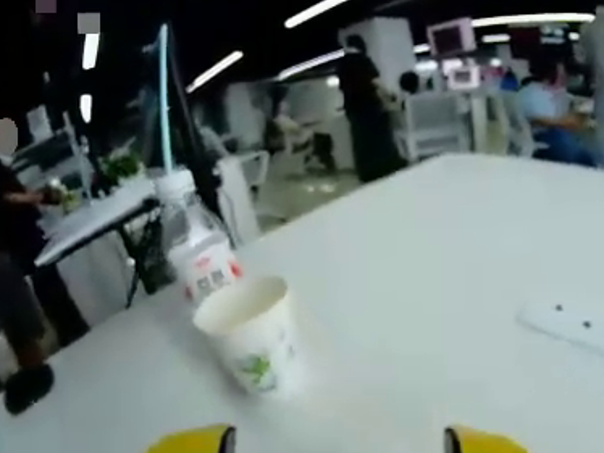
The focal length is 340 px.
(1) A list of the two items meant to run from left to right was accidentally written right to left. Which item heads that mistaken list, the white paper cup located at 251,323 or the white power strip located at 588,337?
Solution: the white power strip
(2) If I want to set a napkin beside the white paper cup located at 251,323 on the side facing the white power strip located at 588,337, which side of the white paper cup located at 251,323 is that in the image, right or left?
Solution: right
